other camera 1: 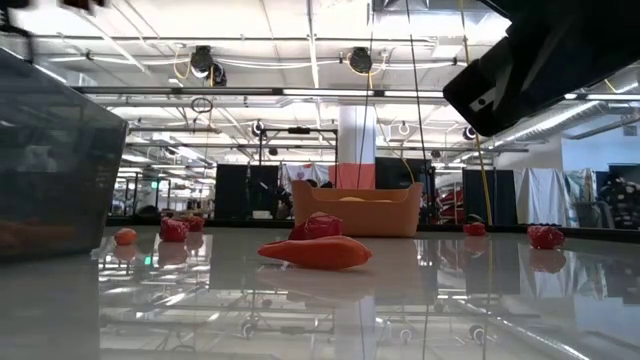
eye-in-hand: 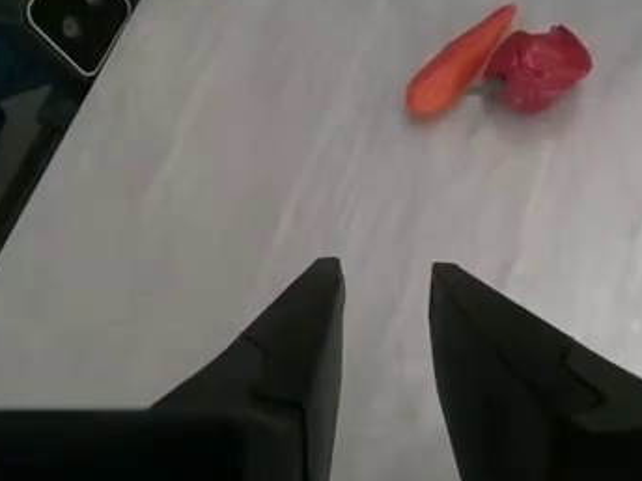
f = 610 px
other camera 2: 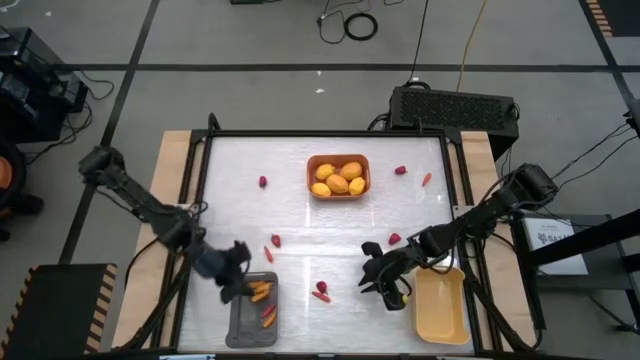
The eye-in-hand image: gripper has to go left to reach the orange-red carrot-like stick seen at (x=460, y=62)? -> no
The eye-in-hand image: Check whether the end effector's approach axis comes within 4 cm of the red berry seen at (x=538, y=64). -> no
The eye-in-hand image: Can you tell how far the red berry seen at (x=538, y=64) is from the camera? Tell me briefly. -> The red berry seen at (x=538, y=64) sits about 19.8 cm away.
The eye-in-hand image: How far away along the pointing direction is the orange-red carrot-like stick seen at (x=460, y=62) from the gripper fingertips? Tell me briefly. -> 12.1 cm more.
